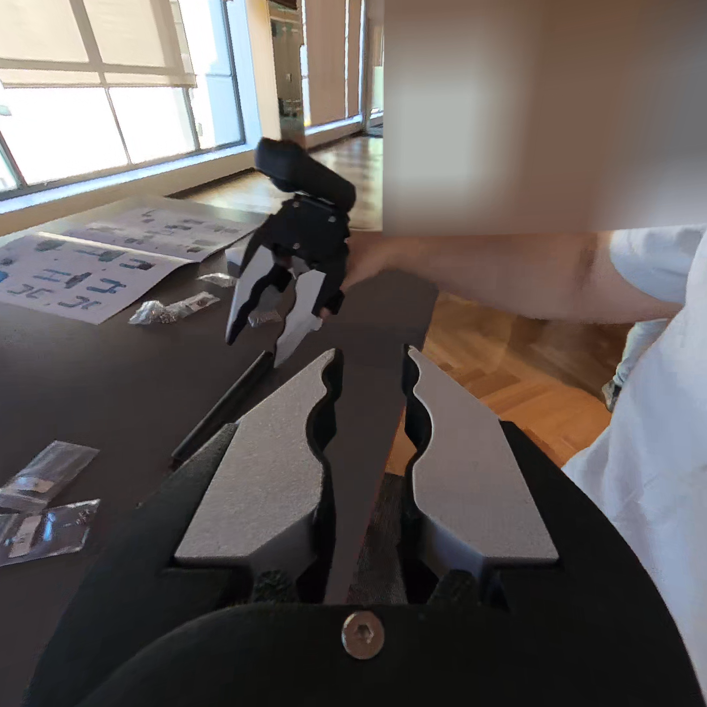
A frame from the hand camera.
Question: What's the depth of the spot at pixel (182, 354) in this frame (metres)?
Answer: 0.4 m

Question: What's the z-distance of the spot at pixel (527, 378) from the camera (metres)?
Answer: 2.1 m

Question: Distance of the spot at pixel (452, 286) from the lens (metres)?
Answer: 0.4 m

Question: what depth is the spot at pixel (145, 97) at
Answer in metres.
Answer: 4.5 m

Question: How far does the camera sit from the spot at pixel (202, 31) (metres)?
Answer: 5.1 m

Question: For this image, determine the depth of the spot at pixel (198, 133). Answer in metres.
Answer: 5.3 m

Question: How long would a straight line from the spot at pixel (198, 133) to the spot at pixel (152, 33) be (metres)?
Answer: 1.1 m

Question: depth from camera for the spot at pixel (152, 33)
Answer in metres.
Answer: 4.4 m

